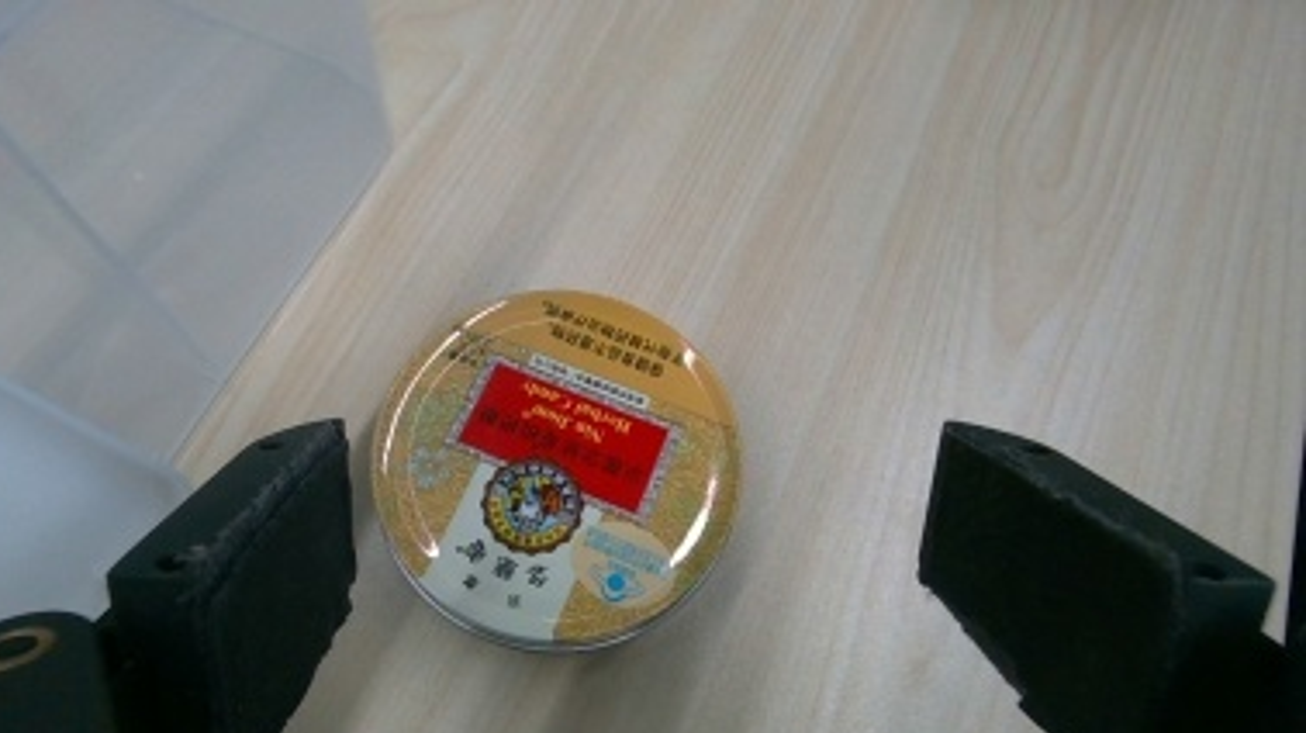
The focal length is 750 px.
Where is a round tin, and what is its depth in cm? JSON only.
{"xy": [554, 461], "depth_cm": 14.2}
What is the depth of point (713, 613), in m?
0.156
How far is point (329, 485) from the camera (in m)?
0.088
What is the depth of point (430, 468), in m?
0.140
